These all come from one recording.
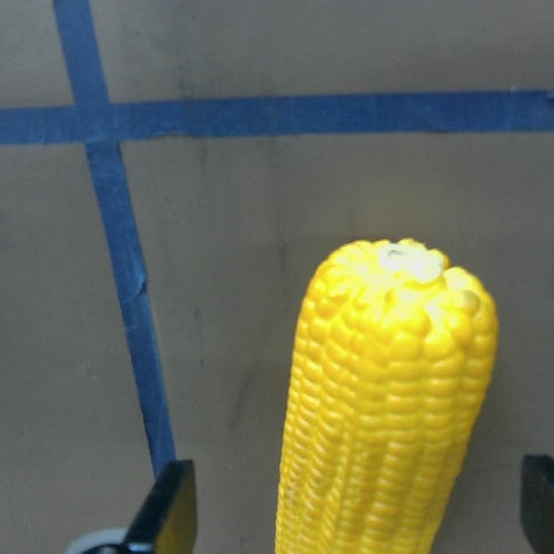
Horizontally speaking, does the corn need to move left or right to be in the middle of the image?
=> Left.
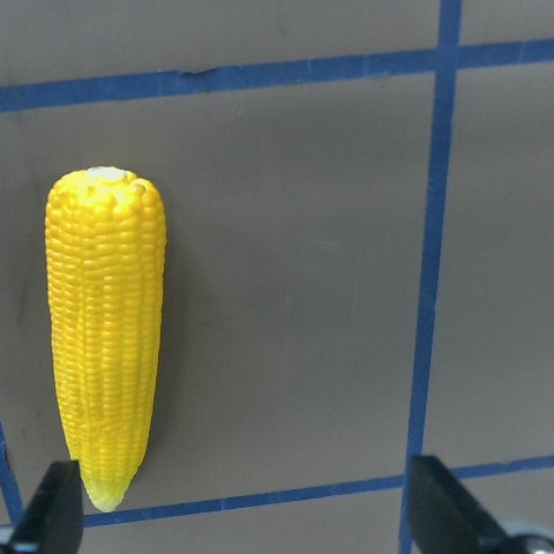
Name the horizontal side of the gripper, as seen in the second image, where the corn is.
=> Left.
